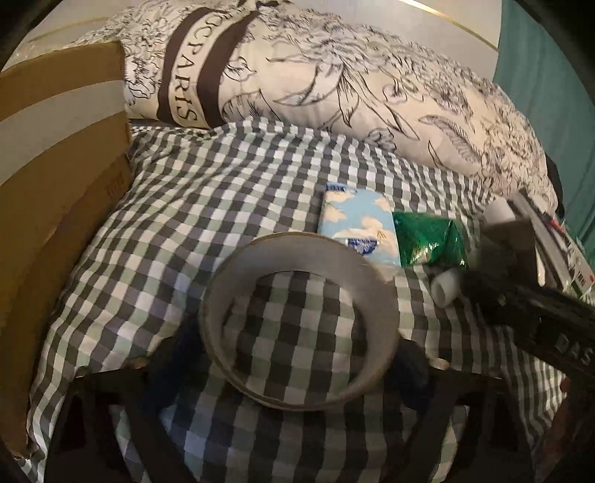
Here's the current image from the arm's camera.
### Looking at this photo, is the spot at pixel (376, 155) farther from the camera than the spot at pixel (113, 168)? Answer yes or no.
Yes.

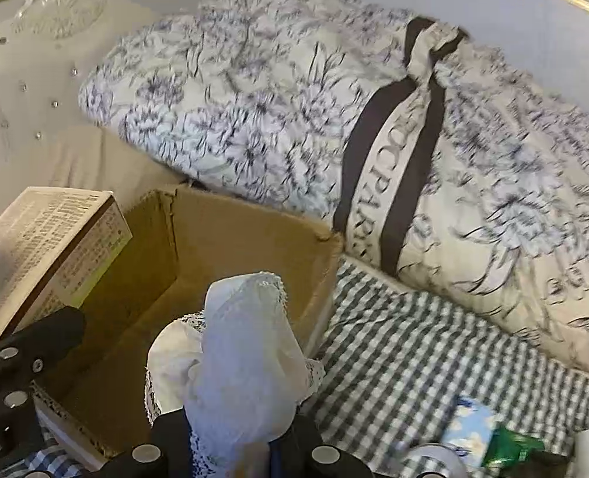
### Looking at this photo, is the spot at pixel (420, 34) farther from the camera than the spot at pixel (488, 382)? Answer yes or no.
Yes.

